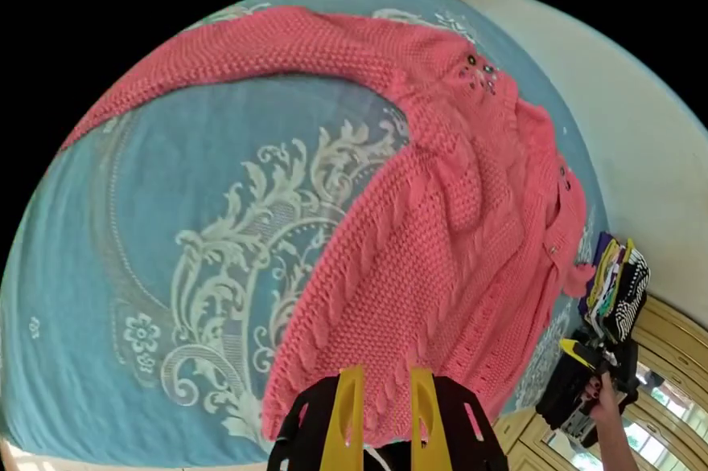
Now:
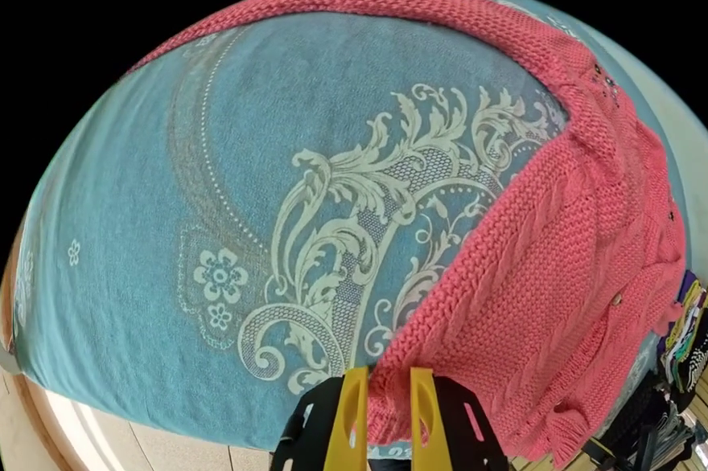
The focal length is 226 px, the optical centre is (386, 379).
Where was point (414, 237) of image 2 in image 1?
[272, 275]
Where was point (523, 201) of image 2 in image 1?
[361, 220]
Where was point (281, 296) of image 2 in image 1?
[185, 340]
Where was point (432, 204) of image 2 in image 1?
[282, 246]
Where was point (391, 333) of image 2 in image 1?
[272, 351]
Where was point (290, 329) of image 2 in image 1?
[195, 363]
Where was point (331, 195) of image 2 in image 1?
[205, 260]
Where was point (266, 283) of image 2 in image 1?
[173, 333]
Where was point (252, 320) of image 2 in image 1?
[168, 361]
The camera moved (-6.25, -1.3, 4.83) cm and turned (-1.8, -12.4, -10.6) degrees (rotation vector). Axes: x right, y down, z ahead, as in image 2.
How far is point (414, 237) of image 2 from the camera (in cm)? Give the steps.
In image 1: (272, 275)
Lens distortion: too large to triangulate
Depth by eye ≈ 13.7 cm
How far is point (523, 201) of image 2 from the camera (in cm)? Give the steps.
In image 1: (361, 220)
Lens distortion: too large to triangulate
Depth by eye ≈ 12.0 cm
